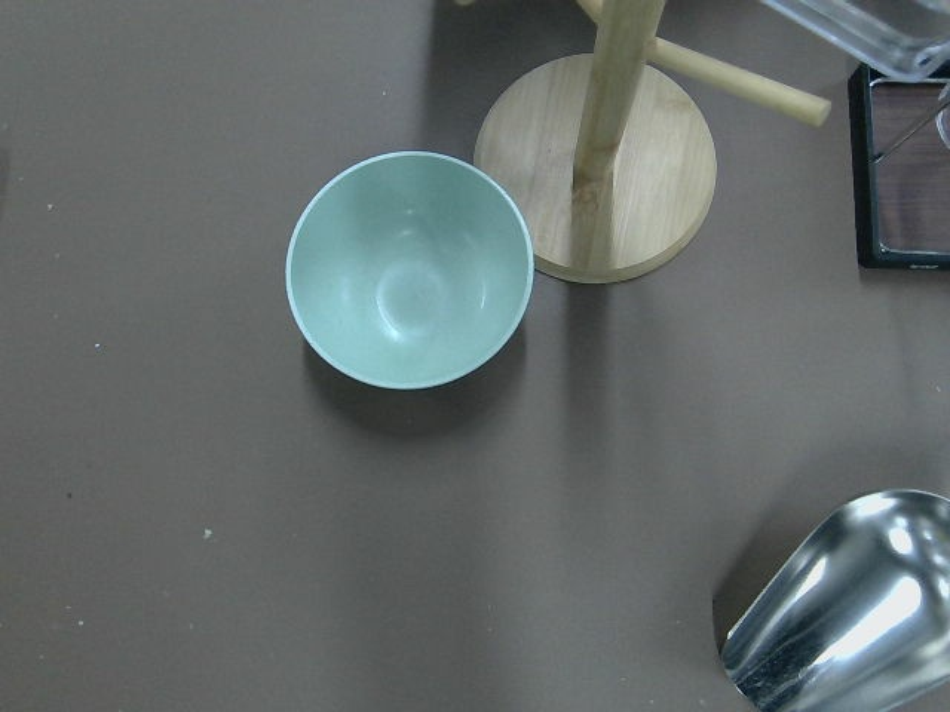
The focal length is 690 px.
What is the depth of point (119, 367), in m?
0.42
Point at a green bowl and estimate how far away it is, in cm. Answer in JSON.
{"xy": [408, 269], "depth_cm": 41.8}
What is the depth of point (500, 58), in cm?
45.3
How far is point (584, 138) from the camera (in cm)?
38.1
